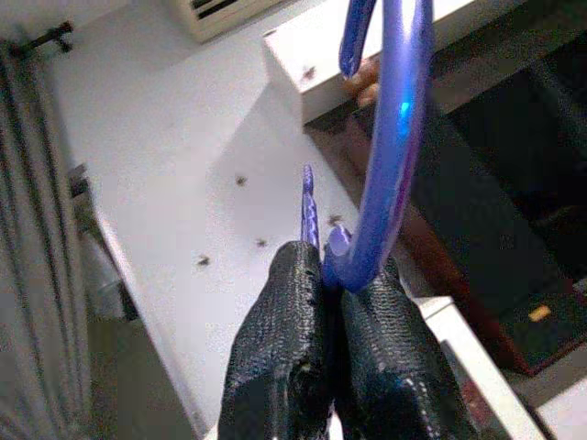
- Please report the distance between the lens and the spot at pixel x=574, y=389. Use a full sentence.
- The spot at pixel x=574, y=389 lies at roughly 86.4 cm from the camera.
- The spot at pixel x=345, y=345 is how far from the camera? Use a full sentence.
- The spot at pixel x=345, y=345 lies at roughly 6.5 cm from the camera.
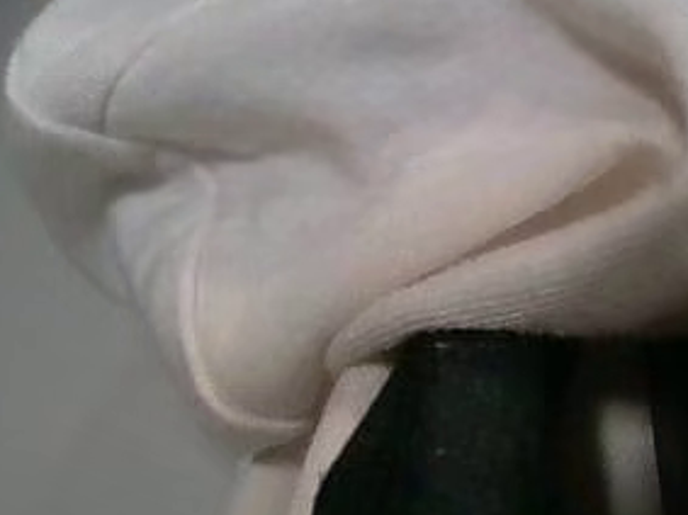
- Please report the distance between the lens and the spot at pixel x=373, y=302. Use a full sentence.
- The spot at pixel x=373, y=302 lies at roughly 8.3 cm from the camera.
- The spot at pixel x=249, y=134 is how far from the camera? Use a full sentence.
- The spot at pixel x=249, y=134 lies at roughly 10.7 cm from the camera.
